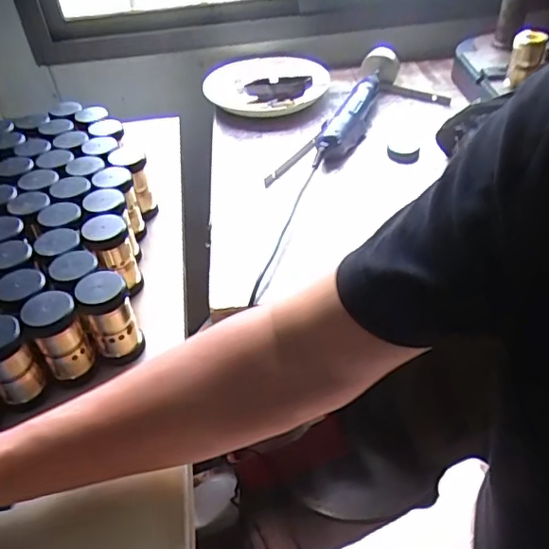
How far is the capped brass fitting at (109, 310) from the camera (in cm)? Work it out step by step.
Endpoints: (94, 272), (123, 362)
Physical size ≈ 8.6 cm
Size in pixels = √((123 - 94)² + (362 - 272)²) = 95 px
Focal length ≈ 550 px
Depth = focal length · physical size / size in pixels = 550 · 8.6 / 95 = 49.8 cm
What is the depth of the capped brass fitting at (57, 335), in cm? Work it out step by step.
Endpoints: (40, 293), (77, 379)
Physical size ≈ 8.3 cm
Size in pixels = √((77 - 40)² + (379 - 293)²) = 94 px
Depth = focal length · physical size / size in pixels = 550 · 8.3 / 94 = 48.6 cm
